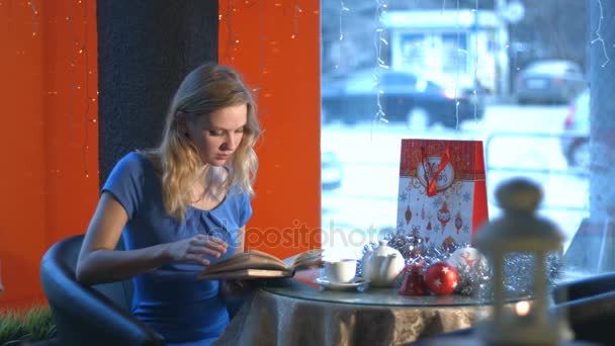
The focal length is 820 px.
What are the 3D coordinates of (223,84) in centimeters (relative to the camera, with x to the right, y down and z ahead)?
(-24, -25, 230)

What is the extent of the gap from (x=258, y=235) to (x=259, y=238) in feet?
0.15

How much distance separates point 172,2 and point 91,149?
5.90 feet

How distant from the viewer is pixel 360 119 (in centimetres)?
585

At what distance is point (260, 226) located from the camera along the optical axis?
4641 millimetres

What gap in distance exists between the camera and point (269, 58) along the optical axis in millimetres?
4617

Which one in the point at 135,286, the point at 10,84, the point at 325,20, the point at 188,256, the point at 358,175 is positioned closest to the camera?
the point at 188,256

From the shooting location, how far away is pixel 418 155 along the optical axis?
235cm

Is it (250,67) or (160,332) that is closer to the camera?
(160,332)

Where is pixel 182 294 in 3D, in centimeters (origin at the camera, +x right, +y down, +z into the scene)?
(-35, 35, 233)

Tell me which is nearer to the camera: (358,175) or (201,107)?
(201,107)

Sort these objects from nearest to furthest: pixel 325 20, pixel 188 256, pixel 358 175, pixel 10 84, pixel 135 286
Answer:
1. pixel 188 256
2. pixel 135 286
3. pixel 10 84
4. pixel 325 20
5. pixel 358 175

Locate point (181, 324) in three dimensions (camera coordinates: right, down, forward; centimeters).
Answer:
(-36, 43, 232)

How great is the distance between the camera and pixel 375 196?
22.9ft

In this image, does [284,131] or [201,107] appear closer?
[201,107]

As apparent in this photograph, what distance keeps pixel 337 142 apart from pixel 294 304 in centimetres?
515

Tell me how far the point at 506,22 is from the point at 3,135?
3.08 meters

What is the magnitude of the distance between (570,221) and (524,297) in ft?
12.8

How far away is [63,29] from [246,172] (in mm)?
2493

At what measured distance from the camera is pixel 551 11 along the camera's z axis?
5.20 m

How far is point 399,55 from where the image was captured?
5.64 m

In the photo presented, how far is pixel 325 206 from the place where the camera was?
741 cm

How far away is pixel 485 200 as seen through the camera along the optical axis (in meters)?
2.27
